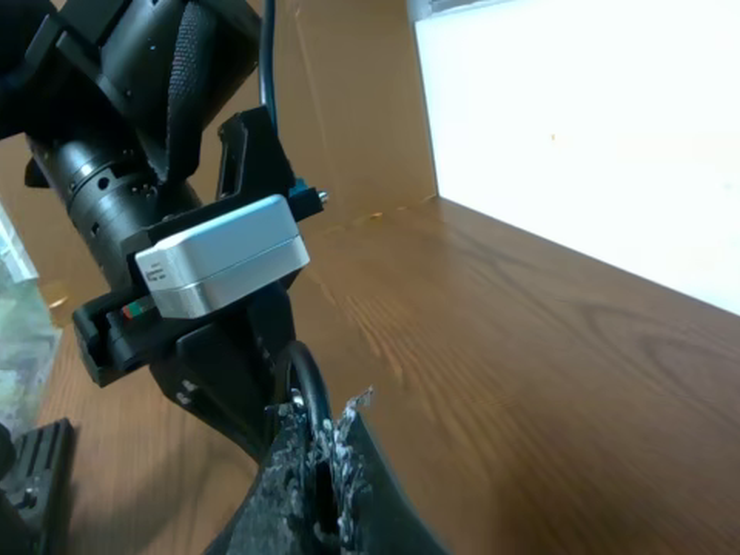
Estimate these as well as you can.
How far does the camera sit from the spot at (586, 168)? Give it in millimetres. It's 703 mm away.
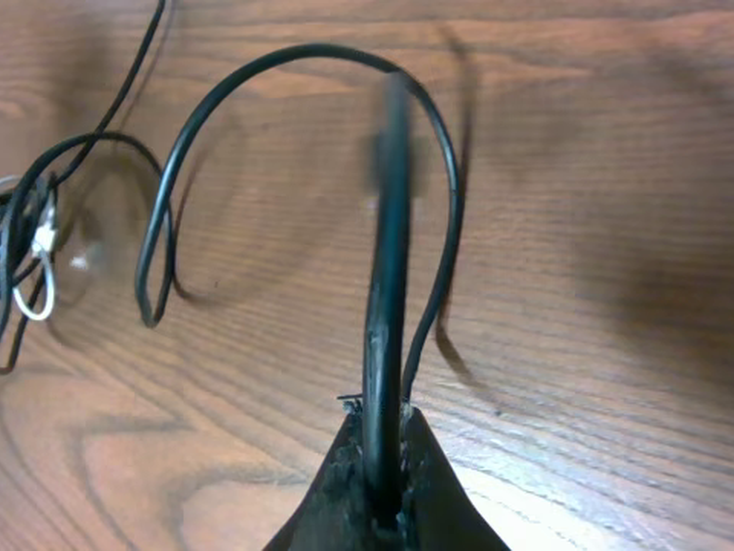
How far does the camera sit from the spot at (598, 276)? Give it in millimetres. It's 169 mm away.
